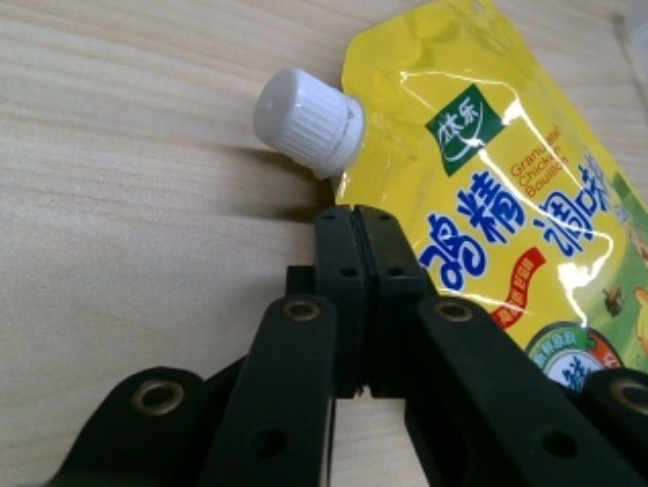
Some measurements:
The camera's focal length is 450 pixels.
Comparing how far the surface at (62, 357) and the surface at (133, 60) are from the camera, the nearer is the surface at (62, 357).
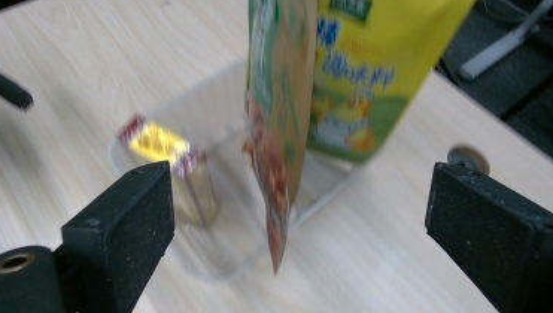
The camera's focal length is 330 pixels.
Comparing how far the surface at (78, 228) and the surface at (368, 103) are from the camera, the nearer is the surface at (78, 228).
